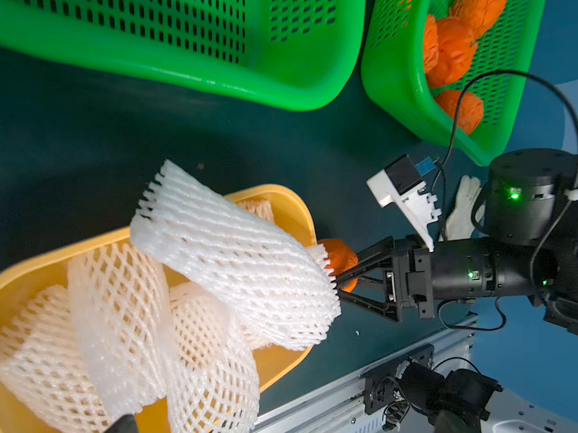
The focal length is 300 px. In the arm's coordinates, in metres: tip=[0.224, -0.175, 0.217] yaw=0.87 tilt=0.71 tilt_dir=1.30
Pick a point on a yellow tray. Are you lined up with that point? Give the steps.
Yellow tray: pixel (7, 426)
Going straight down, the gripper lands at: (162, 294)
Gap right in the image ≈ -0.084 m
Gap up in the image ≈ -0.058 m
Image right, in the arm's axes = (cos(yaw), sin(yaw)) = (cos(0.87), sin(0.87)) = (0.645, 0.764)
Image up, in the arm's axes = (-sin(yaw), cos(yaw)) = (-0.764, 0.645)
Move = gap right × image right + gap up × image up = -0.084 × (0.645, 0.764) + (-0.058) × (-0.764, 0.645) = (-0.010, -0.102) m
Goal = tip + move = (0.224, -0.175) + (-0.010, -0.102) = (0.214, -0.277) m
Distance to move = √((-0.010)² + (-0.102)²) = 0.102 m
Lined up (within 0.02 m)? 0.102 ≥ 0.02, so no
